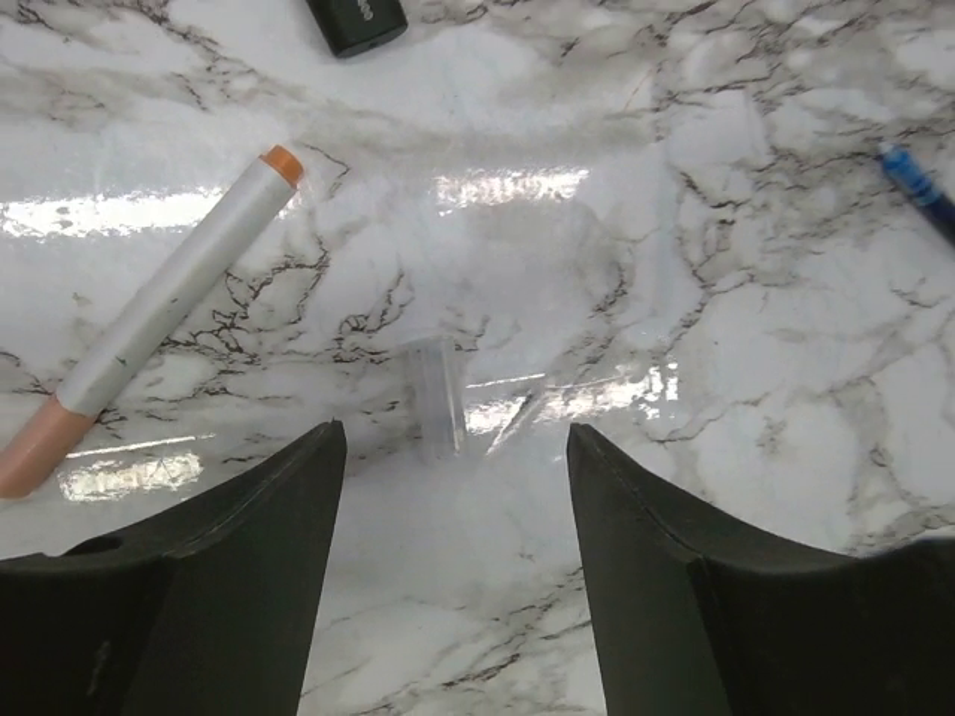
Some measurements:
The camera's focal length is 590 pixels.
For alignment with the blue pen at (x=913, y=175), the direction of travel is right.
The Euclidean distance from the gripper fingertips to the white pen at (x=266, y=185) is 90 mm.
Measured along the approach axis, the fingertips are short of the blue pen at (x=913, y=175) by 122 mm.
